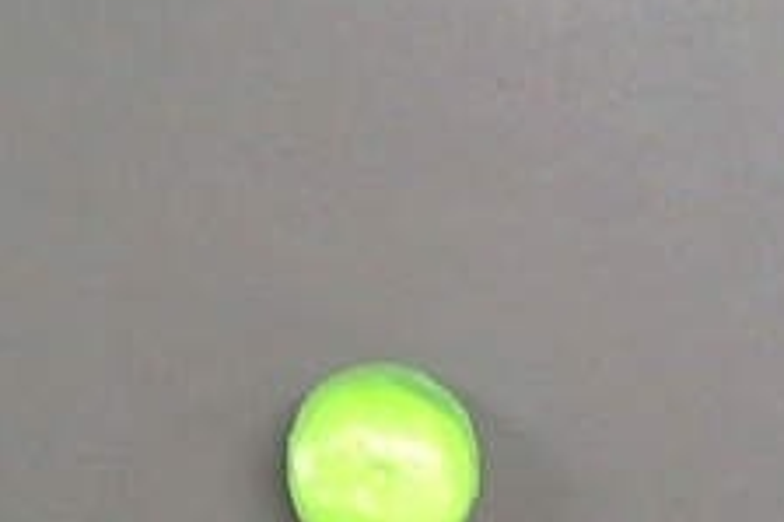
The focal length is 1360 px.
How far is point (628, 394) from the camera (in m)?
0.557
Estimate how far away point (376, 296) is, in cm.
55.4
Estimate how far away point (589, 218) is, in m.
0.549
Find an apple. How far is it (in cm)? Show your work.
Position in the image: (386, 464)
Endpoints: (285, 467), (481, 467)
Apparent span = 481 - 285 = 196 px
Actual span ≈ 7.3 cm
Depth = focal length · actual span / apparent span = 1360 · 7.3 / 196 = 50.7 cm
